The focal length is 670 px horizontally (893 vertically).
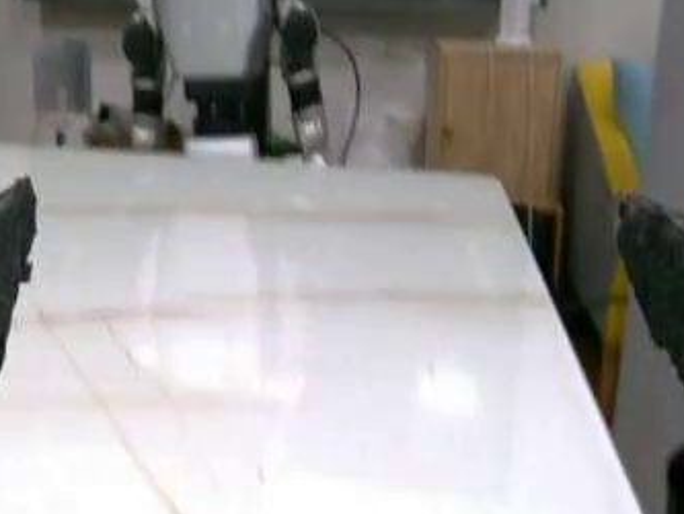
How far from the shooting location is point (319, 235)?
2.434ft

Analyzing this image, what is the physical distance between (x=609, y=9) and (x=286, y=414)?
2.23m

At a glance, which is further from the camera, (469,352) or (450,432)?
(469,352)

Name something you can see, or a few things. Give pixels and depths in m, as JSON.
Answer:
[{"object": "table", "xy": [216, 416], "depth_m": 0.443}]

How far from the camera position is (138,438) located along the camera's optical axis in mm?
413

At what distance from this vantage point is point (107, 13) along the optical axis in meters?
2.48

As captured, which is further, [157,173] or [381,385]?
[157,173]

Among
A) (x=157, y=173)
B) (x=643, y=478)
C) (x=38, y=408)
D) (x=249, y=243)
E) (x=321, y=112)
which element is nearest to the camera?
(x=38, y=408)

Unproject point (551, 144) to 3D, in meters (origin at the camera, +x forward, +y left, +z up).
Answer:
(2.248, -0.675, 0.280)

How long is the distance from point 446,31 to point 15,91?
1755 millimetres

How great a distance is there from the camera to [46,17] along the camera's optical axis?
2.51m

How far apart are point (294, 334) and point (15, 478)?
0.24m

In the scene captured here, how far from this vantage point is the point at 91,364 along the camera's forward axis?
482 mm

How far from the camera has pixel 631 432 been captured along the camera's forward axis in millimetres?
1778

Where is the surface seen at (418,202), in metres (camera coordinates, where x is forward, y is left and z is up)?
(0.856, -0.094, 0.054)

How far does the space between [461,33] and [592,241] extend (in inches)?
28.47

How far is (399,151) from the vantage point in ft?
8.22

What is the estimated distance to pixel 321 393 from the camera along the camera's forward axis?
0.47 metres
